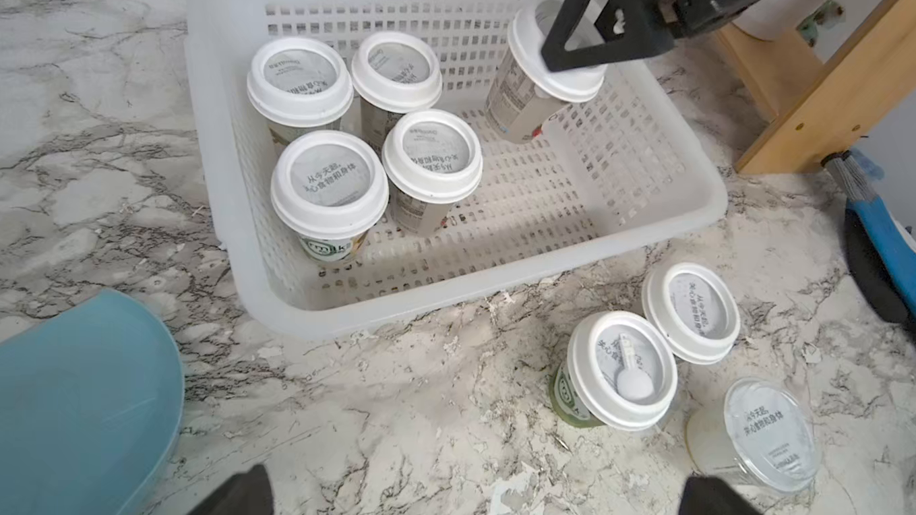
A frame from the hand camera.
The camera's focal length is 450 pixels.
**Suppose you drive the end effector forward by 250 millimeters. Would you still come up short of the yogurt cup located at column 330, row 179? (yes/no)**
No

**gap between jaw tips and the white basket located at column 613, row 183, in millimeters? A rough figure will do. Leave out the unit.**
352

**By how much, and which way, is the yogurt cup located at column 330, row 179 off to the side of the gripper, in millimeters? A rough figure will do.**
left 88

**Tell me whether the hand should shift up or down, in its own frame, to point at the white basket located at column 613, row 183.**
down

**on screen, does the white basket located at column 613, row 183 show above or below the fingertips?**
Above

